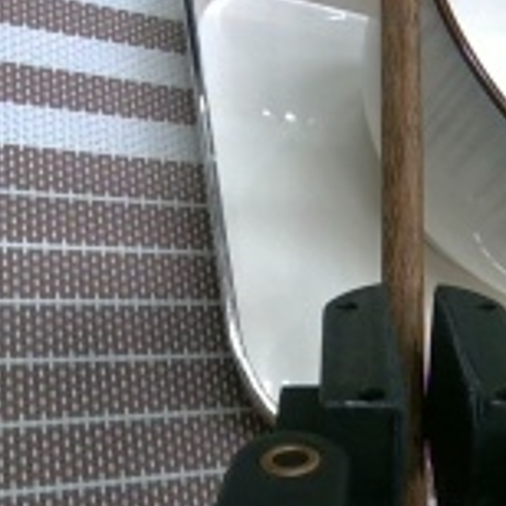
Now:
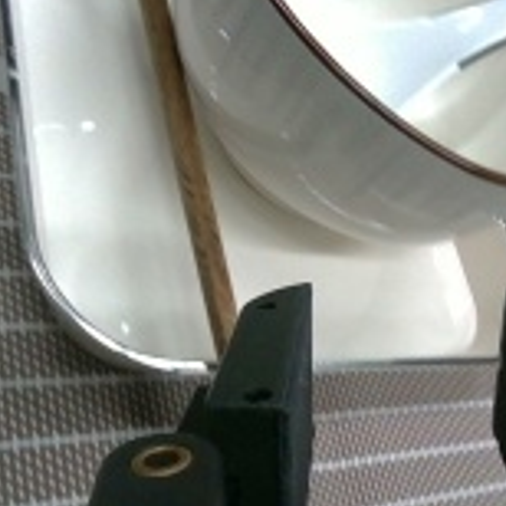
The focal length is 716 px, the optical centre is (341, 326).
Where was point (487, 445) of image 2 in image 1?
out of view
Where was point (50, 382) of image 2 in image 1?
hidden
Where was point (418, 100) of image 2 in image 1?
out of view
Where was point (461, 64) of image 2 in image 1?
out of view
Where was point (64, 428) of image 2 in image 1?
out of view
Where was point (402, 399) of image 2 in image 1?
out of view
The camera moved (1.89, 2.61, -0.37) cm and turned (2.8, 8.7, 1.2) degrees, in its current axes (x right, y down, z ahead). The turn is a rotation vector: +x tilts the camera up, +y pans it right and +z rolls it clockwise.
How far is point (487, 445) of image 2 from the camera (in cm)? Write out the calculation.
Same point in image 1: out of view, so can't triangulate
Estimated depth ≈ 21.3 cm
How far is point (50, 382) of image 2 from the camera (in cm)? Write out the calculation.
Same point in image 1: hidden, so can't triangulate
Estimated depth ≈ 14.8 cm
